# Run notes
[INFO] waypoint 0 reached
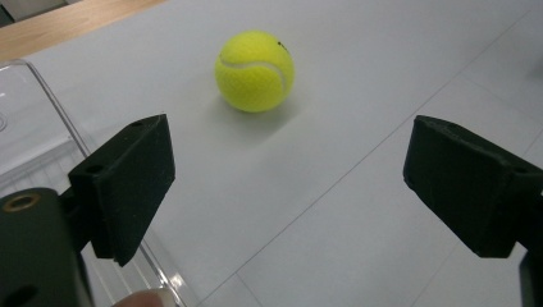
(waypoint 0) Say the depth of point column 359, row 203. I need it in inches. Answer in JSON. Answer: {"estimate_in": 8.5}
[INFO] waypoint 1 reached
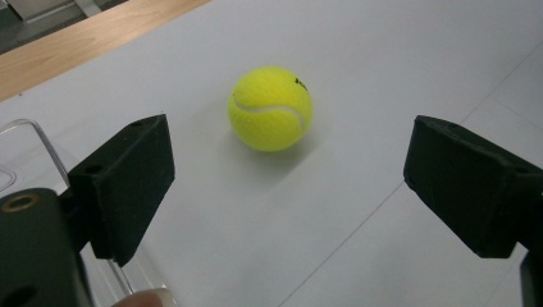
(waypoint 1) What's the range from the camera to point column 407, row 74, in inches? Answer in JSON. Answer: {"estimate_in": 11.4}
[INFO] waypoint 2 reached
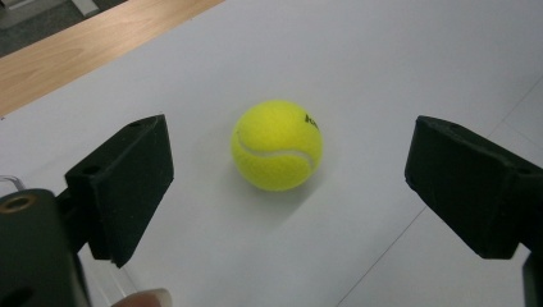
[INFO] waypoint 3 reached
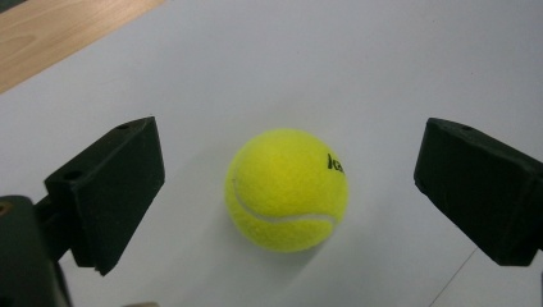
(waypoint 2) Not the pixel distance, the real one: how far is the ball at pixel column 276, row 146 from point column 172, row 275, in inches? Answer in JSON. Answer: {"estimate_in": 4.6}
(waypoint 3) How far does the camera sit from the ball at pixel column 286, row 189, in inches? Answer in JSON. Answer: {"estimate_in": 4.8}
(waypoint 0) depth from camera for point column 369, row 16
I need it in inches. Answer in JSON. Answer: {"estimate_in": 13.6}
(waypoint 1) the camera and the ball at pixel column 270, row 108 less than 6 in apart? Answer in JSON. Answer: {"estimate": false}
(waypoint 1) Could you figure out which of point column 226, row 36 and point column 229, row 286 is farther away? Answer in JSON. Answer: {"estimate": "point column 226, row 36"}
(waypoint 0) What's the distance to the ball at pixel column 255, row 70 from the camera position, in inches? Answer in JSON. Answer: {"estimate_in": 8.1}
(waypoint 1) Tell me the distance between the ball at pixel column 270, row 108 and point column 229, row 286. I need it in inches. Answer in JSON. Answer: {"estimate_in": 4.9}
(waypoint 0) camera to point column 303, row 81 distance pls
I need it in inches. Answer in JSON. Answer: {"estimate_in": 11.1}
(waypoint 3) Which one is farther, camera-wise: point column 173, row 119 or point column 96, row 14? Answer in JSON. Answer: {"estimate": "point column 96, row 14"}
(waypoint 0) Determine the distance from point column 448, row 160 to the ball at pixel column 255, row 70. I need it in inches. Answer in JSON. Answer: {"estimate_in": 6.1}
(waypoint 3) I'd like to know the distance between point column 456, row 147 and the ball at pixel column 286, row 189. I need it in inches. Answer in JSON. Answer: {"estimate_in": 2.6}
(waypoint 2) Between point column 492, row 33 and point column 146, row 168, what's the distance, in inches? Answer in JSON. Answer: {"estimate_in": 15.8}
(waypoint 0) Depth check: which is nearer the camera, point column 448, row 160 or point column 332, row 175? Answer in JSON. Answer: {"estimate": "point column 448, row 160"}
